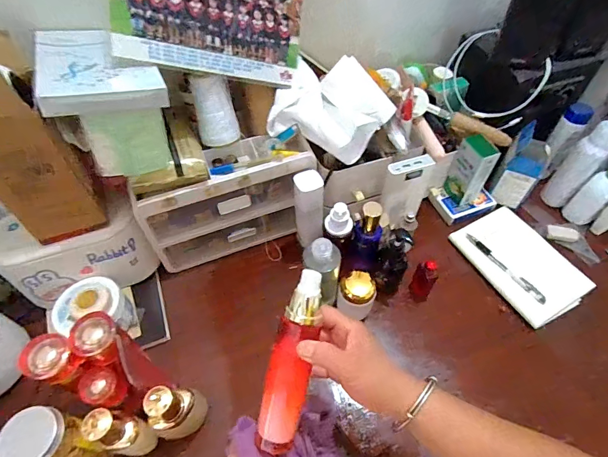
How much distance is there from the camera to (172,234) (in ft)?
1.915

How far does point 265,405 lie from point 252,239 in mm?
330

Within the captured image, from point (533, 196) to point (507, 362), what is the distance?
34.1cm

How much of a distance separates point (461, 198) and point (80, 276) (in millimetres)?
652

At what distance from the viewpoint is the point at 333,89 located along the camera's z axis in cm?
57.1

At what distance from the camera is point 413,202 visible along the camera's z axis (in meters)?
0.649

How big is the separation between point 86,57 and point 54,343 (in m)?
0.334

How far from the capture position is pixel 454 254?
2.187 ft

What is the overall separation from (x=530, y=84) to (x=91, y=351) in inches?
29.24

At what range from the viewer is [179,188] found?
0.527 metres

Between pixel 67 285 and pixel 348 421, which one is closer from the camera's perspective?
pixel 348 421

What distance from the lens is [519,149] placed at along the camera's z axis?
2.147 feet

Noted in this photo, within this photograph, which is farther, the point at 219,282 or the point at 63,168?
the point at 219,282

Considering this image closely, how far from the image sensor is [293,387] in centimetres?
37.1

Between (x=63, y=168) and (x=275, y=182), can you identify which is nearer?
(x=63, y=168)

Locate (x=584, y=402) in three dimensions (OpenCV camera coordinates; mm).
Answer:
(408, 253, 549)

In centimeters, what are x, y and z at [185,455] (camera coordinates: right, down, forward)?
(-16.1, 31.0, 51.6)

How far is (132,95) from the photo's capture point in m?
0.418

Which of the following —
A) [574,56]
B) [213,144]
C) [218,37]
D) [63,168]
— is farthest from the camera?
[574,56]

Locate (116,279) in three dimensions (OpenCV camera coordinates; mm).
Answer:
(-293, 80, 592)

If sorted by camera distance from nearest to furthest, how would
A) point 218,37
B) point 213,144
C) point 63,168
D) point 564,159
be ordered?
point 63,168
point 218,37
point 213,144
point 564,159

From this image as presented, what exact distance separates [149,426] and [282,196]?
0.358 metres

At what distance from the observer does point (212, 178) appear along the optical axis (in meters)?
0.551
